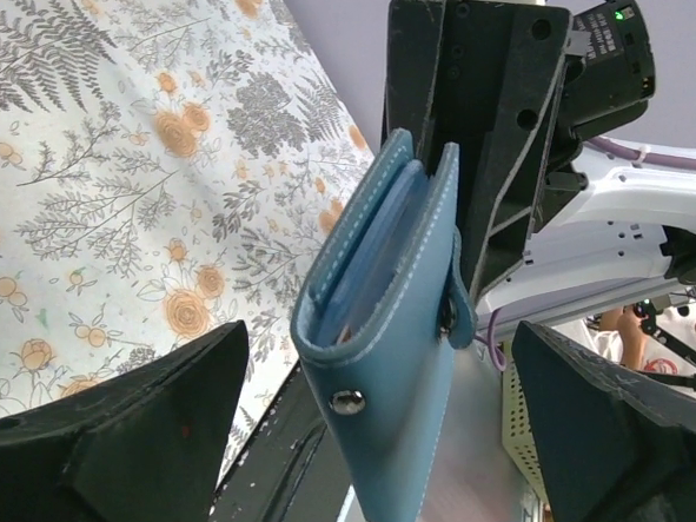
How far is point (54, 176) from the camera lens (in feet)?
1.213

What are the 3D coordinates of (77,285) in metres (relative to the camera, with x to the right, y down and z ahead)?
(-0.180, 0.017, 0.354)

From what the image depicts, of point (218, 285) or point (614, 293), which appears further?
point (614, 293)

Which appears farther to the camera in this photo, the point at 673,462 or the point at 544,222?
the point at 544,222

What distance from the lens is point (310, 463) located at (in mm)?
461

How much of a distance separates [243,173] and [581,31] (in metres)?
0.366

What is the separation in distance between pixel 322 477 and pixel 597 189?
34.3cm

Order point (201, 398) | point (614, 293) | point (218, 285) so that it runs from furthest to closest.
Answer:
point (614, 293) > point (218, 285) > point (201, 398)

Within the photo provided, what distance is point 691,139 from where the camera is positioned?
67.1cm

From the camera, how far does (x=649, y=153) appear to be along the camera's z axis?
0.357 meters

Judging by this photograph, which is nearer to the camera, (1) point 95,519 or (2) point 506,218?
(1) point 95,519

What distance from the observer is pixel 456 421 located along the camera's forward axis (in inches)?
28.47

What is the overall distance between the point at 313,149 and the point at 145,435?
609 millimetres

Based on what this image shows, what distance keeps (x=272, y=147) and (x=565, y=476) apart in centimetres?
54.0

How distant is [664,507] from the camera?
0.066 meters

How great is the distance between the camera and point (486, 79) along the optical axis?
200mm

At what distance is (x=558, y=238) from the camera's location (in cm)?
48.7

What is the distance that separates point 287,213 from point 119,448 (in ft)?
1.651

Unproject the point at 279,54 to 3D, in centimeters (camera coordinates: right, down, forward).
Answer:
(-8.9, -27.4, 68.8)

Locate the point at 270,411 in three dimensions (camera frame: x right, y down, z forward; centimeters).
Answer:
(-6.8, 13.3, 45.2)

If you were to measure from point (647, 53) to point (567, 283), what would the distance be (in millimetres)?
283

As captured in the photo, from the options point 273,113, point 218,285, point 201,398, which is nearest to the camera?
point 201,398

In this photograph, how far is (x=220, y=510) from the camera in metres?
0.374
